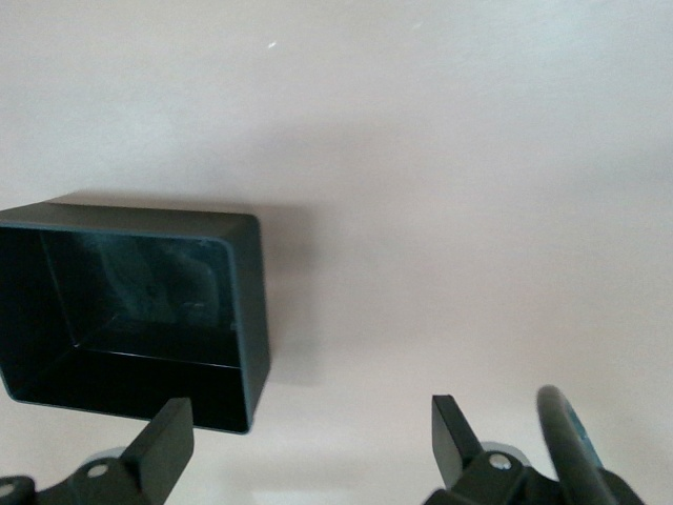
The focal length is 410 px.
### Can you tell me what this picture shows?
A wrist camera view shows an open, empty black box on a pale surface, with dark gripper parts at the bottom edge.

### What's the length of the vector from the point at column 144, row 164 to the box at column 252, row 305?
20.6 cm

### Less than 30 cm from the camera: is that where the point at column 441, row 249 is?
no

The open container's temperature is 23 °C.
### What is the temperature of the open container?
23 °C

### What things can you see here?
an open box, gripper fingers, a pale surface

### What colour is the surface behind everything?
The surface is a pale off-white.

